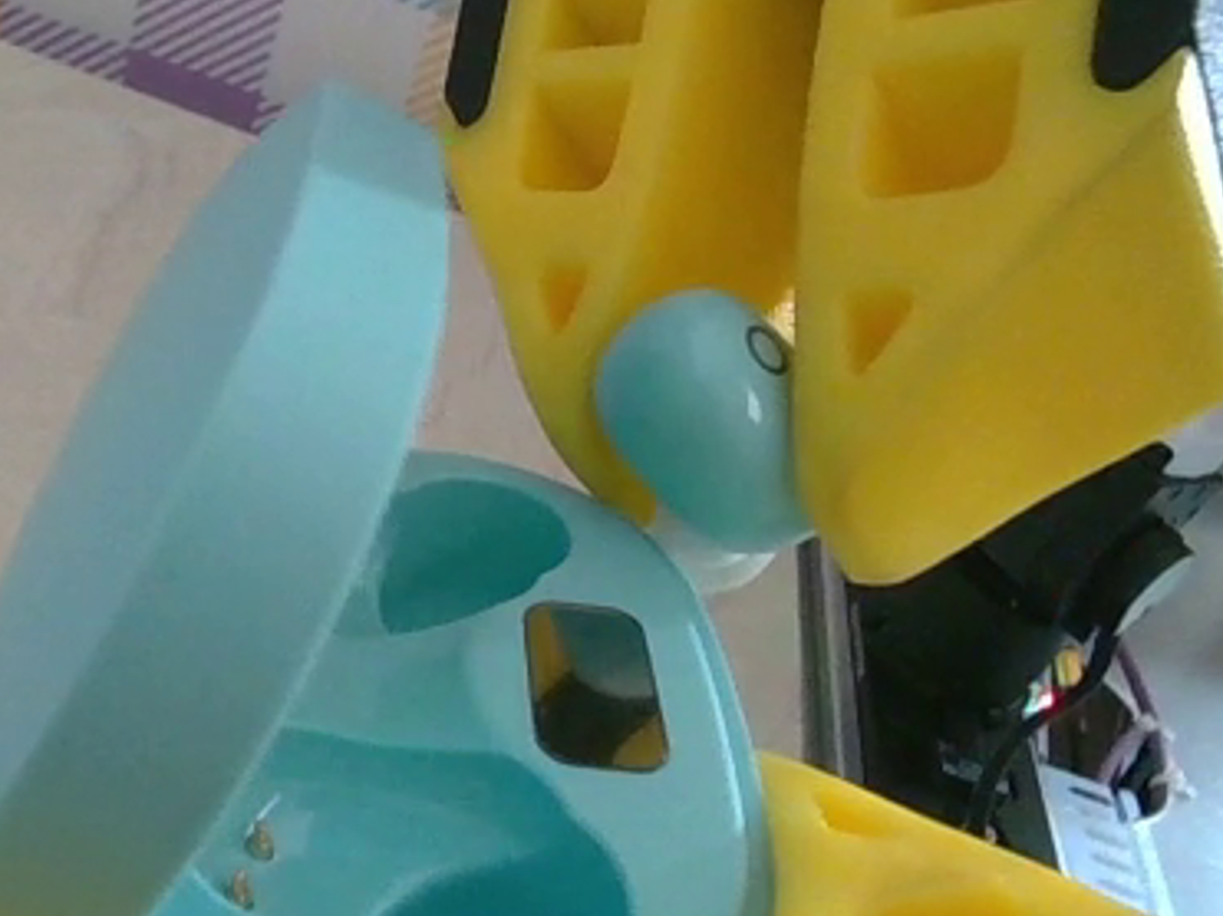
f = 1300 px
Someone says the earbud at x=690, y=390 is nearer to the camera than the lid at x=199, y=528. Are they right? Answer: no
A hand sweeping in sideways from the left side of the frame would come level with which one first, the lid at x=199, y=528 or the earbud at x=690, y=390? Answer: the lid
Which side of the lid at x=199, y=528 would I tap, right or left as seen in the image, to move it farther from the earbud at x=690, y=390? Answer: right
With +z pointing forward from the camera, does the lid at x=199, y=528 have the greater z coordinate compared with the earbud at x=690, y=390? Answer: no
